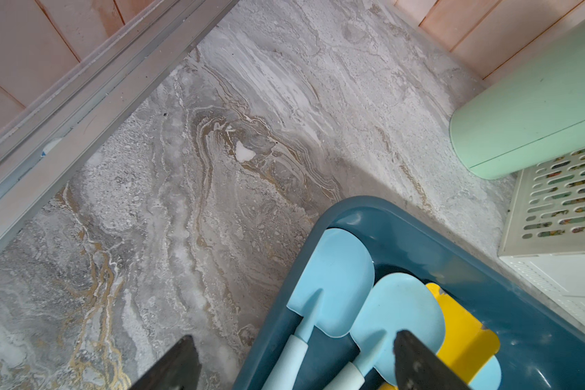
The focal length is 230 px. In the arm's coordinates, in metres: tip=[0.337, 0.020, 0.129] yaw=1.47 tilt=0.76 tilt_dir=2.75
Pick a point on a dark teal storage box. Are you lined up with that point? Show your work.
Dark teal storage box: pixel (559, 374)
Going straight down, the gripper lands at: (262, 306)
Error right in the image ≈ 0.294 m
Error up in the image ≈ -0.066 m
Image right, in the arm's axes = (cos(yaw), sin(yaw)) = (cos(1.47), sin(1.47)) = (0.101, 0.995)
Image up, in the arm's axes = (-sin(yaw), cos(yaw)) = (-0.995, 0.101)
Move = error right × image right + error up × image up = 0.294 × (0.101, 0.995) + (-0.066) × (-0.995, 0.101) = (0.095, 0.286) m
Goal = tip + move = (0.337, 0.020) + (0.095, 0.286) = (0.432, 0.306) m
Length of the move = √(0.095² + 0.286²) = 0.301 m
Lined up (within 0.02 m)? 0.301 ≥ 0.02, so no
